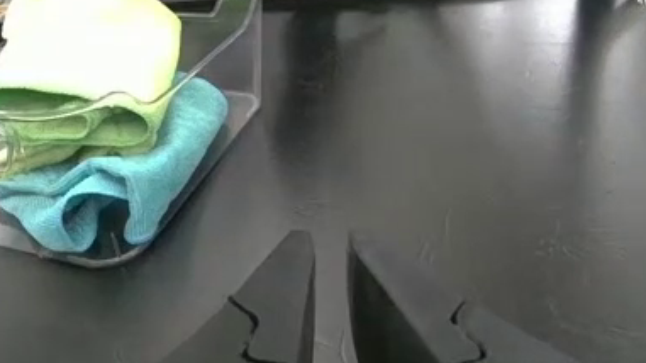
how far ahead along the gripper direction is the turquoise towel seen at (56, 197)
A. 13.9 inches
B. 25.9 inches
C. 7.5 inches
C

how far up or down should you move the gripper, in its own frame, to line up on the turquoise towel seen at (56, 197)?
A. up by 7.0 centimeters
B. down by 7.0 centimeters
B

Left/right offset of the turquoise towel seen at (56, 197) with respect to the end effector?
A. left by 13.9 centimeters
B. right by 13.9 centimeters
A

